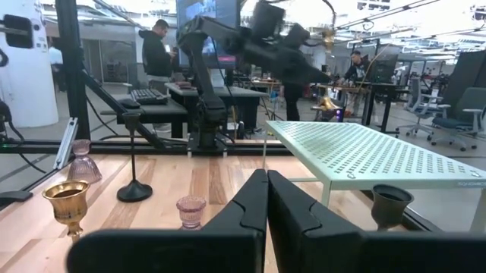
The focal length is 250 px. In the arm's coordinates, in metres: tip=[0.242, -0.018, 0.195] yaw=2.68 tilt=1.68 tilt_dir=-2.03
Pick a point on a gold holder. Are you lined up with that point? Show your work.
Gold holder: pixel (64, 194)
Where the gripper would land if lowered vertically: below the picture
Gap right in the picture ≈ -0.162 m
Gap up in the picture ≈ 0.092 m
Picture right, in the arm's axes = (cos(yaw), sin(yaw)) = (cos(2.68), sin(2.68)) = (-0.895, 0.445)
Picture up, in the arm's axes = (-sin(yaw), cos(yaw)) = (-0.445, -0.895)
Move = gap right × picture right + gap up × picture up = -0.162 × (-0.895, 0.445) + 0.092 × (-0.445, -0.895) = (0.104, -0.154) m
New position = tip + move = (0.242, -0.018) + (0.104, -0.154) = (0.346, -0.172) m
Distance to move = √(0.104² + (-0.154)²) = 0.186 m
Lined up (within 0.02 m)? 0.186 ≥ 0.02, so no
